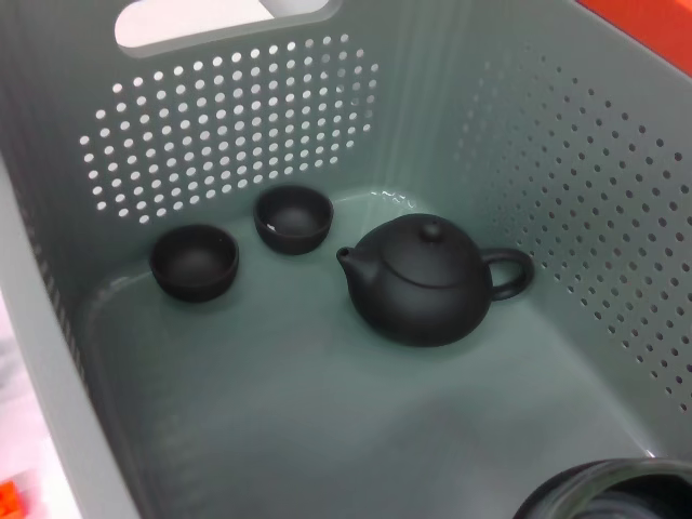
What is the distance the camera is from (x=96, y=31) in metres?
0.28

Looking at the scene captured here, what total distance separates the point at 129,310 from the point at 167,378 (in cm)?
5.0

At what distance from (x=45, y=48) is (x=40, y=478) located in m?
0.19

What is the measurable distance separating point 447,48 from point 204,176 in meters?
0.15

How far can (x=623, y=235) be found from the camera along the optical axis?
32.5 centimetres

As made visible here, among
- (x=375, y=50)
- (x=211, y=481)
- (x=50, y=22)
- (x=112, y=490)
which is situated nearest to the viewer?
(x=112, y=490)

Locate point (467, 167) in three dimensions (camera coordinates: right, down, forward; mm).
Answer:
(71, -60, 406)

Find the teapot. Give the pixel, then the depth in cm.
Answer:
(426, 292), 34.8 cm

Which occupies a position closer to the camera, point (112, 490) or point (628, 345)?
point (112, 490)

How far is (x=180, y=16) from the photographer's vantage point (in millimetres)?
567

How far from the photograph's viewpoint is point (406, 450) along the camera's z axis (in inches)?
13.11

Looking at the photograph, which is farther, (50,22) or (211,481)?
(211,481)

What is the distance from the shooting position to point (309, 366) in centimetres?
36.0

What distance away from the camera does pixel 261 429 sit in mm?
333

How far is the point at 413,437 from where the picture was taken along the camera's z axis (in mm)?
338

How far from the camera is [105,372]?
1.129 ft

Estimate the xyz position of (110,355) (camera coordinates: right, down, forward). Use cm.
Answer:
(-12.9, 4.9, 35.1)

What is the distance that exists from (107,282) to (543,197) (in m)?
0.25
